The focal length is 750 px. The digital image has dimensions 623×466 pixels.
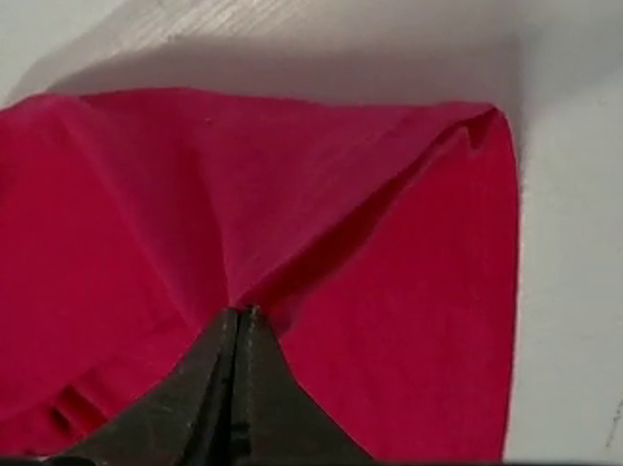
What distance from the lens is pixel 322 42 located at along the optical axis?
31.2cm

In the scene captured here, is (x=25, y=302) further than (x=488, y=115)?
Yes

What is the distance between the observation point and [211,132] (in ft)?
1.08

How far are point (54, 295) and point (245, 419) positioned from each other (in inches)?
13.55

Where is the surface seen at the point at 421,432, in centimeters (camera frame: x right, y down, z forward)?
(5.3, 9.7, 36.9)

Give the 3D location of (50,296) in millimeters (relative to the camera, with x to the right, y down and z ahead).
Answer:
(-145, 36, 410)

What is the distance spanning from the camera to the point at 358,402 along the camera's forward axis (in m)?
0.37

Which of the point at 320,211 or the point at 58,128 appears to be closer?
the point at 320,211

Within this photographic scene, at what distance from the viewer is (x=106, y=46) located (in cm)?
34.1

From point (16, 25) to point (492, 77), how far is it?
22.1 centimetres

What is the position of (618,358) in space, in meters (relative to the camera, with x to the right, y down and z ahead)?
(0.133, 0.055, 0.334)

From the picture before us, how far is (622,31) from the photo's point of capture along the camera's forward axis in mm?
278

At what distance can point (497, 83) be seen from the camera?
0.30 meters

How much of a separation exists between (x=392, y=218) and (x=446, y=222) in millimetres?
23

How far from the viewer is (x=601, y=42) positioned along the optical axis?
0.924 ft

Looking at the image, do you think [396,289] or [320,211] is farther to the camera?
[396,289]

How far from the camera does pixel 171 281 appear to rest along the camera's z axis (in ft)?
1.13

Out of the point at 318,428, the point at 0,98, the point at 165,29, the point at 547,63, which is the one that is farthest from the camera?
the point at 0,98

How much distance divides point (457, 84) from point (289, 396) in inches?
8.94

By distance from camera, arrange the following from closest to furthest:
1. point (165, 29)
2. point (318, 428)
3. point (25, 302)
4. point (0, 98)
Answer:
point (318, 428) → point (165, 29) → point (0, 98) → point (25, 302)

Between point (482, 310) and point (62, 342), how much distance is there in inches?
9.20

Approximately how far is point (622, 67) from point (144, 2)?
0.647 feet

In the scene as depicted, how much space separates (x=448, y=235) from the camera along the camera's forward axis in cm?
32.6
